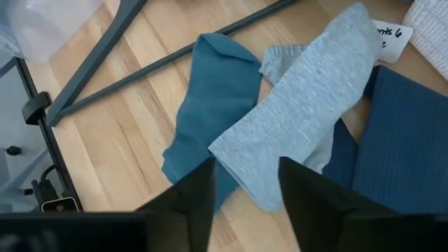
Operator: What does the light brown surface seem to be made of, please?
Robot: It seems to be made of wood.
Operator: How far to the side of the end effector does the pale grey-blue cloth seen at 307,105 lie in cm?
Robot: 6.1 right
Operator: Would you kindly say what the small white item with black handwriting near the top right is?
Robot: It appears to be a label or tag.
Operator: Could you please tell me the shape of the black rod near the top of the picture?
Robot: Long, thin and straight
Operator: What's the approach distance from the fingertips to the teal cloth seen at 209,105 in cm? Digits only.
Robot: 15.2
